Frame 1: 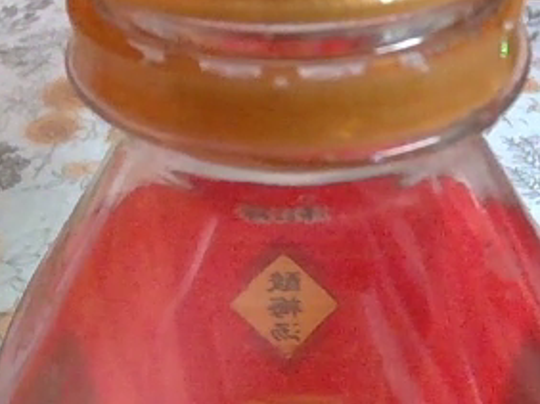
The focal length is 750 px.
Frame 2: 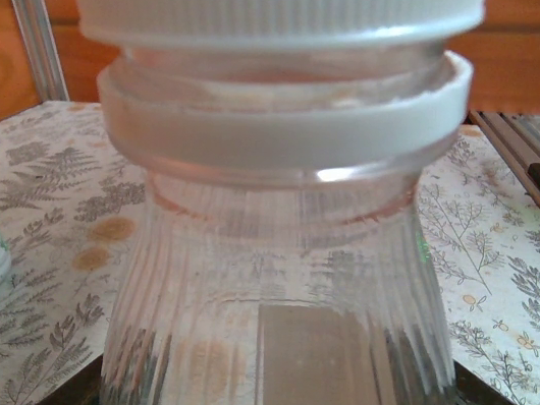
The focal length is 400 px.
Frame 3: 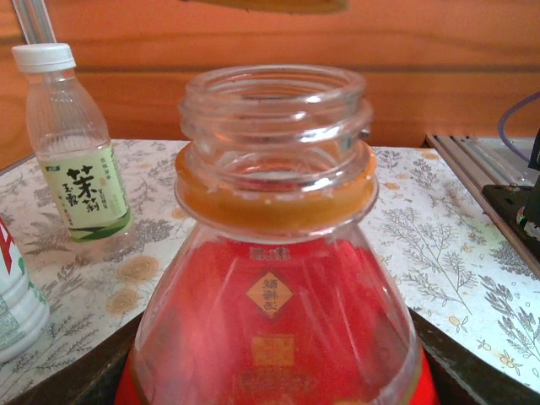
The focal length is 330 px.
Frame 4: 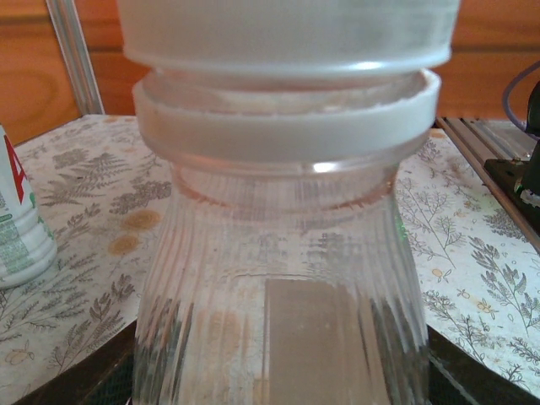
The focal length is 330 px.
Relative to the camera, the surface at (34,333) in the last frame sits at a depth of 23.0 cm.
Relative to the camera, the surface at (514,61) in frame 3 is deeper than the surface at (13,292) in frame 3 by 32.2 cm.
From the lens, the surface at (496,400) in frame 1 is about 6.3 cm away.
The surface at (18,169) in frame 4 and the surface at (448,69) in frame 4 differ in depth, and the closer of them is the surface at (18,169) in frame 4.
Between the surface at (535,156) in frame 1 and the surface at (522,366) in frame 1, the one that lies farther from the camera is the surface at (535,156) in frame 1.
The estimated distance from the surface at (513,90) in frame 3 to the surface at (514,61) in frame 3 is 4.9 cm.
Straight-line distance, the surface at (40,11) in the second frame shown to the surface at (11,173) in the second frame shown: 37.7 cm.
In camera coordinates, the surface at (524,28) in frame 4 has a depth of 53.6 cm.
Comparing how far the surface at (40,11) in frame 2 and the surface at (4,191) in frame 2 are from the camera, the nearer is the surface at (4,191) in frame 2.
